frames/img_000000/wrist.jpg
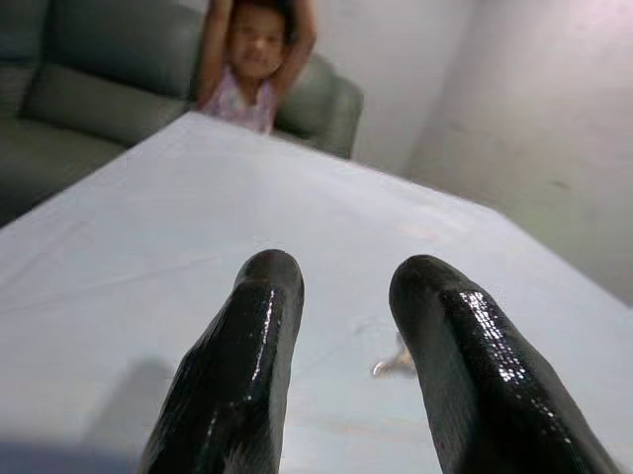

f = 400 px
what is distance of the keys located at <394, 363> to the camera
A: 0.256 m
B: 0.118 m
A
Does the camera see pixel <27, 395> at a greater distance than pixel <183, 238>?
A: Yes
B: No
B
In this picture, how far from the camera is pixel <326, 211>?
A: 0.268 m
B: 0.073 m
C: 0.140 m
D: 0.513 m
D
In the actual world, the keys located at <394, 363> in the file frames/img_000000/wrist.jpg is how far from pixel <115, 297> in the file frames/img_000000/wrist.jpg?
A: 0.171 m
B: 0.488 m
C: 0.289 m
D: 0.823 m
A
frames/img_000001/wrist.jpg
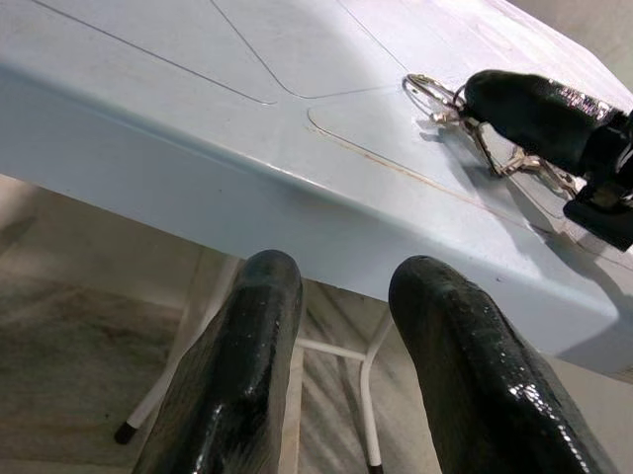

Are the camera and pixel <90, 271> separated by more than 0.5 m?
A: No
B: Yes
B
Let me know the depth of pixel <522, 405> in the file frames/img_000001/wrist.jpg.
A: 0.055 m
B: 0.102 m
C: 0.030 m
A
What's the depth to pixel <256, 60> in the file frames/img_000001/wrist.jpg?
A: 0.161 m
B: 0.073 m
A
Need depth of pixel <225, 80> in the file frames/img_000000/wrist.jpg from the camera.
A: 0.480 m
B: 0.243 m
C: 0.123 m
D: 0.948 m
D
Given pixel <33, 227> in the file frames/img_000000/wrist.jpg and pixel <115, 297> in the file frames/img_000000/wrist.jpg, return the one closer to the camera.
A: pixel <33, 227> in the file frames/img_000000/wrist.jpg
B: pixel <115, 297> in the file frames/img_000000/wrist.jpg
B
